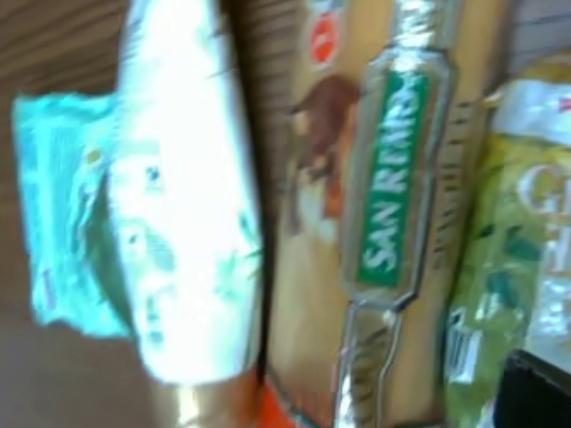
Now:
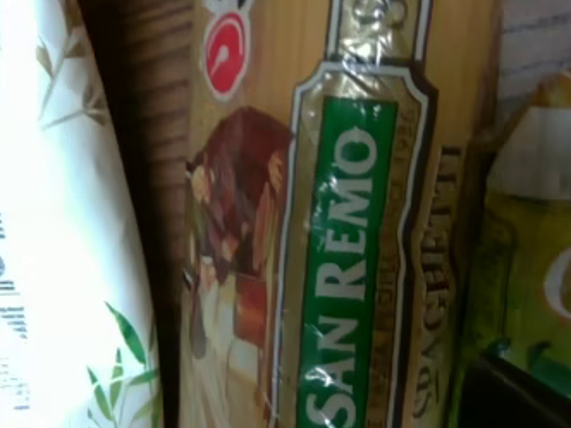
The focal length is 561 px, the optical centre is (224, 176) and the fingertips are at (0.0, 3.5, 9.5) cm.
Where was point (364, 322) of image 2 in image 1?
[403, 206]
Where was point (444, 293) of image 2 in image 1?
[456, 193]
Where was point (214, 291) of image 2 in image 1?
[307, 190]
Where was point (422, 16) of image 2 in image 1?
[451, 22]
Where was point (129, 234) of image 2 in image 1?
[248, 158]
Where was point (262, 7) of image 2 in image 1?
[349, 11]
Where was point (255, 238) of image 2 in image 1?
[337, 154]
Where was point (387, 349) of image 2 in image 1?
[415, 223]
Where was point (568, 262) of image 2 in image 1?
[533, 175]
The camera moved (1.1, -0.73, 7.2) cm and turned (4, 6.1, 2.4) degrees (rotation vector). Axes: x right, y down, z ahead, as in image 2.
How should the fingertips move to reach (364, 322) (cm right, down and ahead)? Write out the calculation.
In image 1: (403, 206)
Lens distortion: small
Without the rotation = (403, 206) rotated by (-4, -6.1, -2.4) degrees = (342, 238)
Disparity in y = 238 - 322 = -84 px
Pixels from centre = 238 - 176 = 62 px
Depth = (focal length × move down - pixels from centre × move ahead) / disparity = (561 × (-0.73) - 62 × 7.2) / (-84) = (-409.53 - 446.4) / (-84) = -855.93 / (-84) = 10.2 cm
Right of the camera = (x - centre x) × depth / focal length = (364 - 224) × 10.2 / 561 = 2.5 cm
Down from the camera = (y - centre y) × depth / focal length = (322 - 176) × 10.2 / 561 = 2.7 cm
From the fingertips = (right, down, depth) - fingertips = (2.5, 2.7, 10.2) - (0.0, 3.5, 9.5) = (2.5, -0.8, 0.7) cm
If I closed now, would that point be between the fingertips? maybe
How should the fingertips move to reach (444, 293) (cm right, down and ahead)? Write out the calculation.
In image 1: (456, 193)
Lens distortion: small
Without the rotation = (456, 193) rotated by (-4, -6.1, -2.4) degrees = (391, 223)
Disparity in y = 223 - 293 = -70 px
Pixels from centre = 223 - 176 = 47 px
Depth = (focal length × move down - pixels from centre × move ahead) / disparity = (561 × (-0.73) - 47 × 7.2) / (-70) = (-409.53 - 338.4) / (-70) = -747.93 / (-70) = 10.7 cm
Right of the camera = (x - centre x) × depth / focal length = (444 - 224) × 10.7 / 561 = 4.2 cm
Down from the camera = (y - centre y) × depth / focal length = (293 - 176) × 10.7 / 561 = 2.2 cm
From the fingertips = (right, down, depth) - fingertips = (4.2, 2.2, 10.7) - (0.0, 3.5, 9.5) = (4.2, -1.3, 1.2) cm
If I closed now, would that point be between the fingertips? no
